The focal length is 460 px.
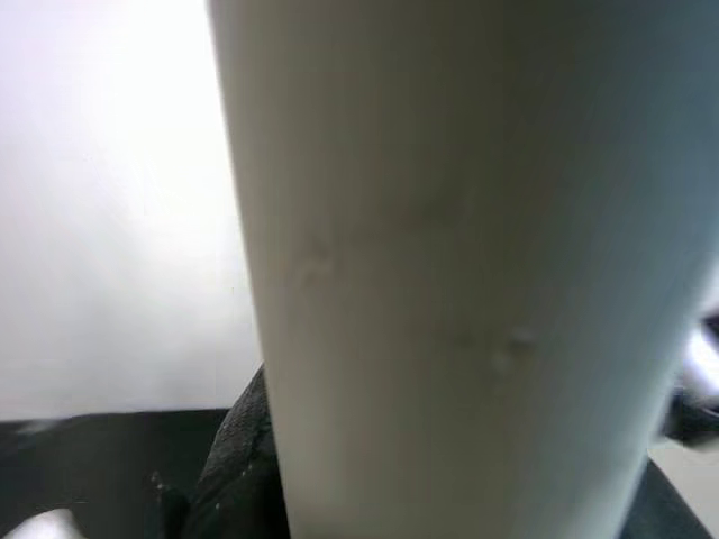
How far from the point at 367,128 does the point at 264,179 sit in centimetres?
1.6

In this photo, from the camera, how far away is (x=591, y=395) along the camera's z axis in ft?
0.20

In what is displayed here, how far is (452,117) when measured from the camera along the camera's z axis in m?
0.04

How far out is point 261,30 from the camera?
0.170 feet

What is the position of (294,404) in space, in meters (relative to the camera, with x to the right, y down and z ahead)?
(-0.010, 0.019, 0.063)

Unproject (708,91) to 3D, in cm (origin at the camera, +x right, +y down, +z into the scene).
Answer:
(3.7, -1.9, 4.8)

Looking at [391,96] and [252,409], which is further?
[252,409]

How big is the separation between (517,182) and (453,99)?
0.036 ft

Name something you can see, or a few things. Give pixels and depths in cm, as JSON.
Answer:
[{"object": "tube", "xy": [449, 281], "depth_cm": 5.0}]

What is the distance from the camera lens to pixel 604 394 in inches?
2.41

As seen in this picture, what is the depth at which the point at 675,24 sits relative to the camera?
6.4 cm

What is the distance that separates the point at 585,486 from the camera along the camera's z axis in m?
0.06

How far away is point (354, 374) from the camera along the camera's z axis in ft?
0.19

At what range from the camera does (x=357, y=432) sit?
0.06 meters

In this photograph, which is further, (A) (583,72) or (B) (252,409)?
(B) (252,409)
